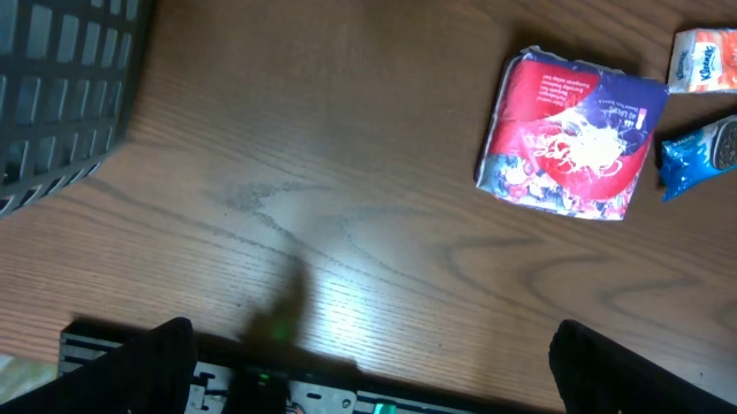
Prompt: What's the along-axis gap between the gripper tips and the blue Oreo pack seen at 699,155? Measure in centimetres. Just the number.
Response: 26.5

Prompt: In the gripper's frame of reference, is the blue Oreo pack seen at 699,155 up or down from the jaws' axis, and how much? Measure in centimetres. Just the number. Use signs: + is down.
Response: 3.7

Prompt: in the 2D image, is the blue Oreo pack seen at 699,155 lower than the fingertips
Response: no

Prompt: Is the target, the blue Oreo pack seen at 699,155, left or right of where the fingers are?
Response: right

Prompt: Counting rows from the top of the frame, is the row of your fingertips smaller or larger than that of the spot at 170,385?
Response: smaller

